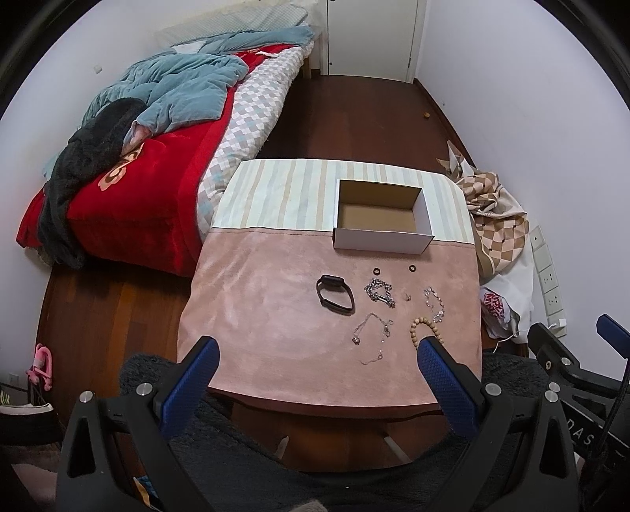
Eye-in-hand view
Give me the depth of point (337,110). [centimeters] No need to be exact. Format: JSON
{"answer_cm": 147}
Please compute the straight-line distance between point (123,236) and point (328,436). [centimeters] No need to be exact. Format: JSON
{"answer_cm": 93}
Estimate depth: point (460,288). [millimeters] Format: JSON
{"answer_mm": 420}
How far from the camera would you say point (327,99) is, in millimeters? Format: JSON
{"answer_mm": 1555}
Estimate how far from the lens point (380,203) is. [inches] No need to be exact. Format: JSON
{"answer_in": 20}
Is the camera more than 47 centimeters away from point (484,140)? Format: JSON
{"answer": true}
